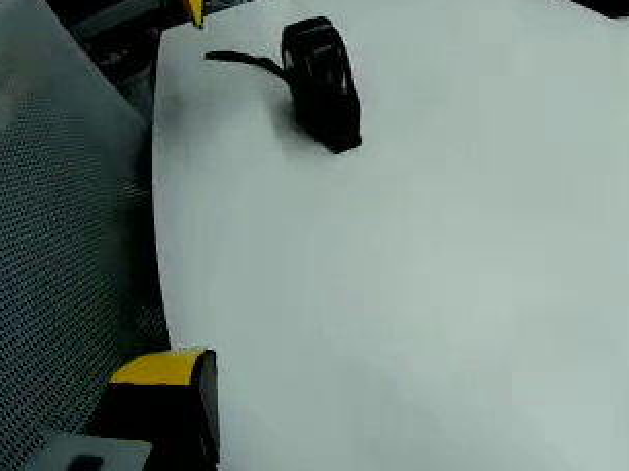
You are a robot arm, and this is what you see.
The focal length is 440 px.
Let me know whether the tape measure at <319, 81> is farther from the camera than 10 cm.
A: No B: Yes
B

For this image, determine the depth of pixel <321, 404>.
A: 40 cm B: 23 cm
B

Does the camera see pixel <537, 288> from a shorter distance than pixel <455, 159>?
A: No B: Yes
B

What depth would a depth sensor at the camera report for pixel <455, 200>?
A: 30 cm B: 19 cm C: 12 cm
A

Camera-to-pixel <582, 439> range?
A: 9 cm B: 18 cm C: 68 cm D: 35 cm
B

